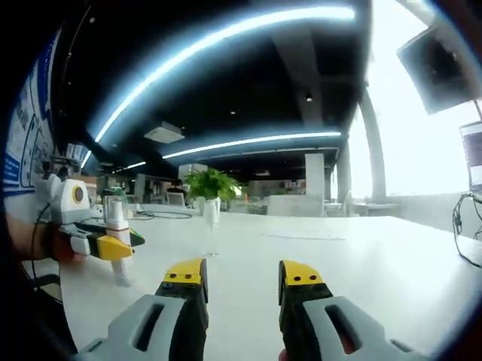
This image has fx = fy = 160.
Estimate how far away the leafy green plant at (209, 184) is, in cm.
100.6
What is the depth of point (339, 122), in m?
3.20
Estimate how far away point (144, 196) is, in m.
4.67
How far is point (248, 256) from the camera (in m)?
0.33
